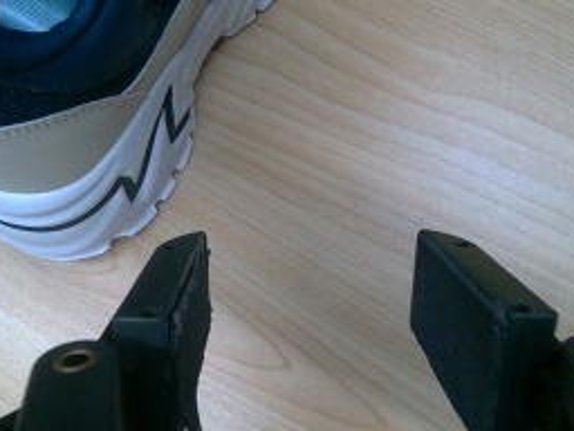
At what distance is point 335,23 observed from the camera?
8.12 inches

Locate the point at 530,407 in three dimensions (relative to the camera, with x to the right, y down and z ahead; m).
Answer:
(0.037, 0.029, 0.074)

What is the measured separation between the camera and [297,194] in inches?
7.50

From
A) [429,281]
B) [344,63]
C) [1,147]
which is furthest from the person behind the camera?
[344,63]

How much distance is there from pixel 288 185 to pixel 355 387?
7.9cm

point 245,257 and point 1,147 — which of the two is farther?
point 245,257

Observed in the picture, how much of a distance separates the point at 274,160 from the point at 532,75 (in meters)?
0.108

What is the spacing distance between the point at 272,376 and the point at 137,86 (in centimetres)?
10.9

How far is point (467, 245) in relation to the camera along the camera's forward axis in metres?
0.096

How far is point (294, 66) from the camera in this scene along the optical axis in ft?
0.665

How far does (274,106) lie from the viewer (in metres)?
0.199

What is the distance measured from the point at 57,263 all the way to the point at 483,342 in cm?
16.4

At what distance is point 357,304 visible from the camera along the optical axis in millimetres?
180

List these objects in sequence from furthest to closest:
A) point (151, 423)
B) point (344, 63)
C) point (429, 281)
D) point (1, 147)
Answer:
1. point (344, 63)
2. point (1, 147)
3. point (429, 281)
4. point (151, 423)

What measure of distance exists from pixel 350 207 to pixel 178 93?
0.077 meters

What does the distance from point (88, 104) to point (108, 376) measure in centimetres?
9.6

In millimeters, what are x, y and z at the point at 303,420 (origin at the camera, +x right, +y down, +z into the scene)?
(6, 74, 172)

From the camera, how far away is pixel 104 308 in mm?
183

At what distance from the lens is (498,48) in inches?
7.92

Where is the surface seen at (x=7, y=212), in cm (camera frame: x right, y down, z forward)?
(-9.0, -0.1, 15.5)

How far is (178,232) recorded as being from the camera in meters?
0.189

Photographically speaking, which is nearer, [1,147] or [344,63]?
[1,147]

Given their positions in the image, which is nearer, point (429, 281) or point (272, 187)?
point (429, 281)
